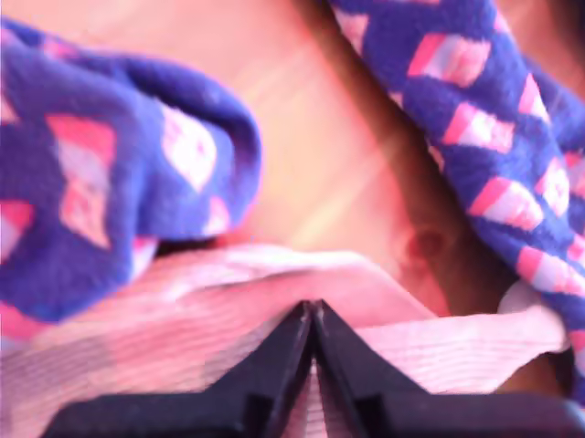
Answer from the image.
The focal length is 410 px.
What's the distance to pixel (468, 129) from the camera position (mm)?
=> 131
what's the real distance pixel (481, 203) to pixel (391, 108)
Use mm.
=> 48
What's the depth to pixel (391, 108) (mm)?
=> 153
